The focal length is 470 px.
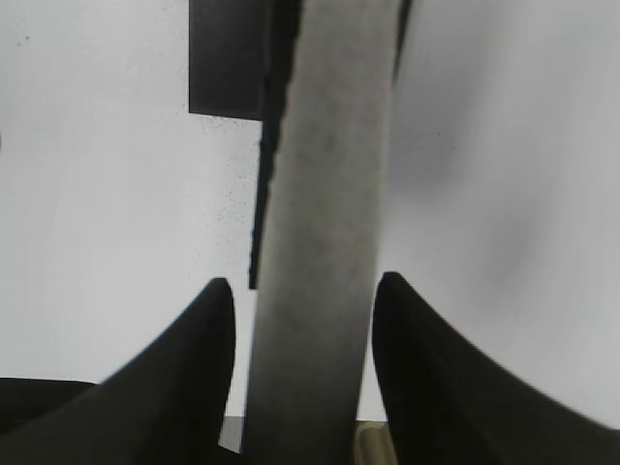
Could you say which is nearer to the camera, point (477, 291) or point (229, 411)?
point (477, 291)

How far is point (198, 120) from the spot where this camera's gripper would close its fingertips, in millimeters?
109

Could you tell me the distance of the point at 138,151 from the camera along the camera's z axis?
20.0 cm

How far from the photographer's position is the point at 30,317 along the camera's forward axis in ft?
0.780

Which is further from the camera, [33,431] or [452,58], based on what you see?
[452,58]

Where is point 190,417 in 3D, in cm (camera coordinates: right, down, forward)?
(-1.9, 3.2, 7.6)

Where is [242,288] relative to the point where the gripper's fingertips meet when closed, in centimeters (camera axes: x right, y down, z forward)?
(-3.4, 1.2, 11.9)

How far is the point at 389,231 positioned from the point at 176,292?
0.361ft

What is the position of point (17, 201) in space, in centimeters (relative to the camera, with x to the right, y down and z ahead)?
(-12.7, -0.6, 20.7)

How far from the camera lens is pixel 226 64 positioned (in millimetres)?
183

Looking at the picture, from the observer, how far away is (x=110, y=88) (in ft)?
0.614

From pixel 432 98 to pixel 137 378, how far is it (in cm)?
16.5

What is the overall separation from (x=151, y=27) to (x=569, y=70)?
0.168m

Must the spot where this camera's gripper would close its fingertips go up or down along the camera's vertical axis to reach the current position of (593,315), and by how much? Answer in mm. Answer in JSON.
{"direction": "down", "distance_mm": 32}

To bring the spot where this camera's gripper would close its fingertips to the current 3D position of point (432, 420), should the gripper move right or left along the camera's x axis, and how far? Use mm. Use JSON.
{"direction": "right", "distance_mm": 20}

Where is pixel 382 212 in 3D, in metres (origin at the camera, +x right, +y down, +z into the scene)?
(0.033, -0.001, 0.225)

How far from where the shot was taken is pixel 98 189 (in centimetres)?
20.7

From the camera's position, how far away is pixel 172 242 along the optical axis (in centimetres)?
22.4

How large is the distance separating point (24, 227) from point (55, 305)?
0.149ft

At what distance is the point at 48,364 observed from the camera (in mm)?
255

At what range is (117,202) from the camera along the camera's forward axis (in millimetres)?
211

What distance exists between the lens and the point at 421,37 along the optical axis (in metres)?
0.187

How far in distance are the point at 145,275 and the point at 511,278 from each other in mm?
188

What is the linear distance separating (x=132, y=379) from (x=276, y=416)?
0.98 inches

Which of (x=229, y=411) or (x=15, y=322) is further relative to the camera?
(x=229, y=411)

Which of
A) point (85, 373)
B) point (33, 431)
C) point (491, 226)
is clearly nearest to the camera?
point (33, 431)

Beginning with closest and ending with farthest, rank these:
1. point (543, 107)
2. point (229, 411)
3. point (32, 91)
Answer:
point (32, 91) < point (543, 107) < point (229, 411)
